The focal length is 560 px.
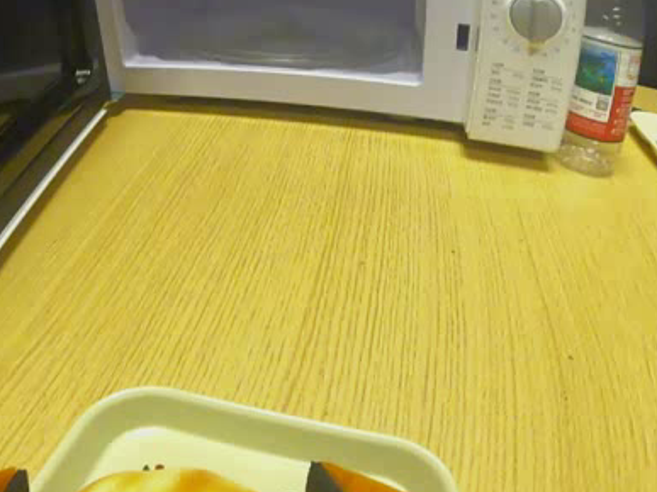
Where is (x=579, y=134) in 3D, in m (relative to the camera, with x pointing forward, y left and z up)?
(0.402, -0.204, 0.098)

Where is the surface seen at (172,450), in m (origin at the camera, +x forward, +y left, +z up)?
(0.199, 0.057, -0.093)

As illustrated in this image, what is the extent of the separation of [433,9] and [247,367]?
292mm

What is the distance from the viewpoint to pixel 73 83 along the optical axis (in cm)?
36.7

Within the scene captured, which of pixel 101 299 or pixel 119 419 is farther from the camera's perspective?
pixel 101 299

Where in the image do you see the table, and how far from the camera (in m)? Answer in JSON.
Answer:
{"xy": [425, 307], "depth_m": 0.283}

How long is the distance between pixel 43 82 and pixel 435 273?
0.928ft

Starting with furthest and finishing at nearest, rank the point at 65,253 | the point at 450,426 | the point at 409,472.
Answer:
the point at 65,253, the point at 450,426, the point at 409,472

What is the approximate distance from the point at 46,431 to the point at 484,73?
36.9cm

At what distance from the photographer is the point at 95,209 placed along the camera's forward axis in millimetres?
350

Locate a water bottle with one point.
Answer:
[605, 53]

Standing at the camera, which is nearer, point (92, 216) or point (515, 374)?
point (515, 374)

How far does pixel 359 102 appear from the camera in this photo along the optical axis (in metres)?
0.418

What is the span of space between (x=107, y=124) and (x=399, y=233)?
299mm

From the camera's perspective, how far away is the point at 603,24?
0.345 m

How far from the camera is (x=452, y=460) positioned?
0.685 ft

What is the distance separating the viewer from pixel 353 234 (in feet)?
1.091

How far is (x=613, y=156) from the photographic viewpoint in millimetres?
411

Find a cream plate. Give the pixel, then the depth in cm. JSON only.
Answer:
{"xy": [238, 435], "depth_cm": 20.2}

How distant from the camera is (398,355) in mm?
255
